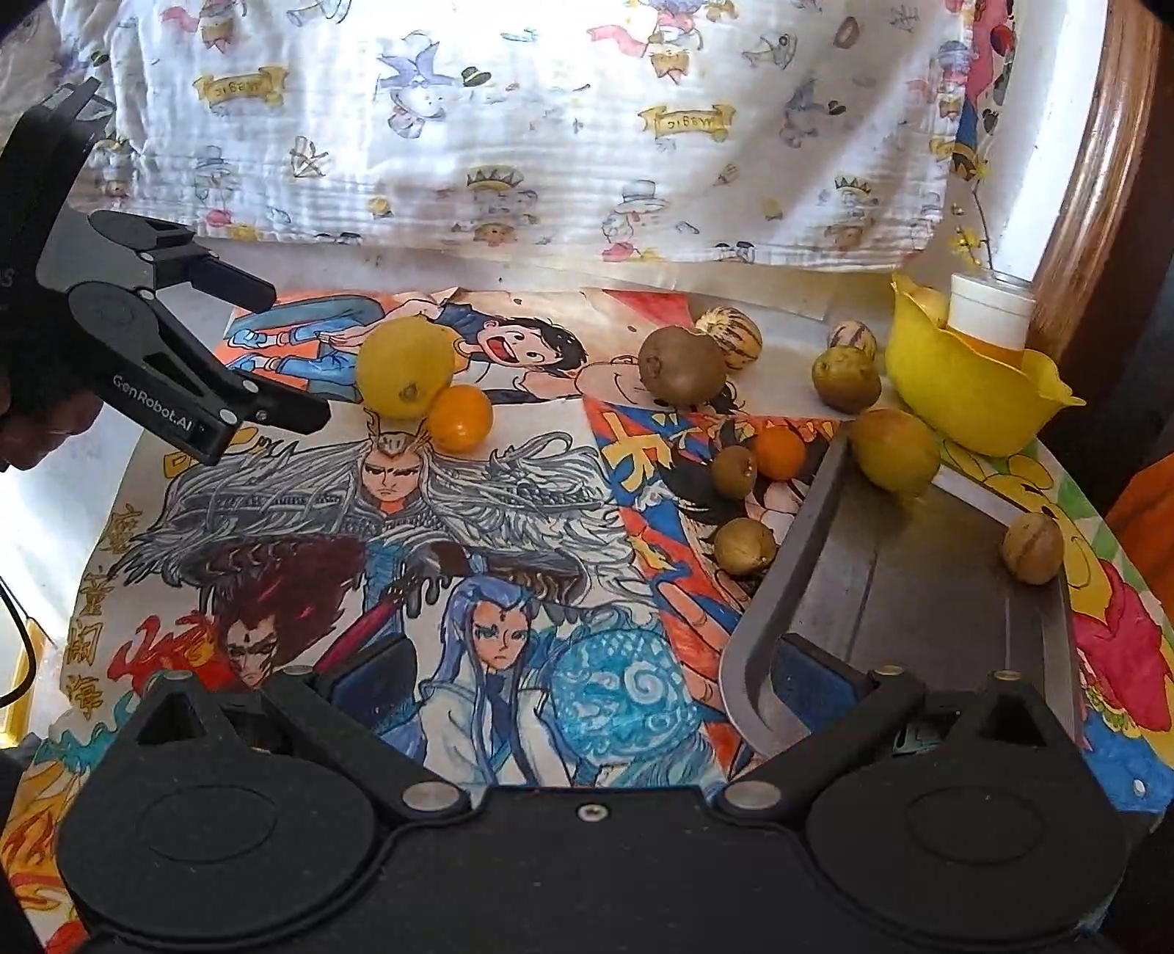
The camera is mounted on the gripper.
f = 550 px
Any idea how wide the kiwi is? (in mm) 59
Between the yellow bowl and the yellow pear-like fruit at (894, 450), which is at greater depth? yellow bowl
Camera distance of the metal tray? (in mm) 268
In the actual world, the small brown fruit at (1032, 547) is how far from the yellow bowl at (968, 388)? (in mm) 154
